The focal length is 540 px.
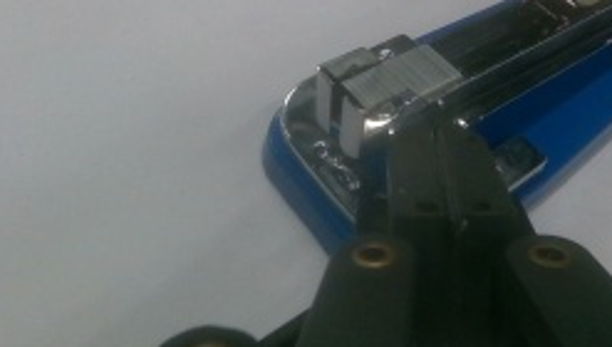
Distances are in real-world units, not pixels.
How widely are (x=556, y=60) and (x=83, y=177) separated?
4.76 inches

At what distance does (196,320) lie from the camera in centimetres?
11.9

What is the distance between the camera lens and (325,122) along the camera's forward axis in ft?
0.34

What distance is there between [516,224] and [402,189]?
17mm

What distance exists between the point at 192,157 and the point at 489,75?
7.7 cm

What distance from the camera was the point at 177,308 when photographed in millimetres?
120

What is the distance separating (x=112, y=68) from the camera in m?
0.16

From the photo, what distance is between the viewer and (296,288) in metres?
0.12

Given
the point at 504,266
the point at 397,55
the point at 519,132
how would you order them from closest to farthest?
the point at 504,266, the point at 397,55, the point at 519,132

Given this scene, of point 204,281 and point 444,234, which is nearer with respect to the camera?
point 444,234

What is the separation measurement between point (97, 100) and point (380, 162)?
0.09 meters

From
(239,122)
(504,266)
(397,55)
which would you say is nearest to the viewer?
(504,266)

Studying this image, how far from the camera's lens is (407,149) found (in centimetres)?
8.9

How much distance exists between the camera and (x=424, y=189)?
8.1 cm

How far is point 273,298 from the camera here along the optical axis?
0.12 meters

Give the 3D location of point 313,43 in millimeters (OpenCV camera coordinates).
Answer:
(3, -41, 167)

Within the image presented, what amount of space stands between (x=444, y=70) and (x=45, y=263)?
0.314 feet

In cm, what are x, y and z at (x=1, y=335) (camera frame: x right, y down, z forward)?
(-6.0, 3.2, 11.9)

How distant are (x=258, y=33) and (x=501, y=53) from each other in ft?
0.26

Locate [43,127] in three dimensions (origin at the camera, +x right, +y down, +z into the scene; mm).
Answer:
(-68, -12, 150)

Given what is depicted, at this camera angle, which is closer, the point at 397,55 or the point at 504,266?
the point at 504,266

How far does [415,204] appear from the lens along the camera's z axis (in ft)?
0.26

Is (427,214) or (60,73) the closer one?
(427,214)
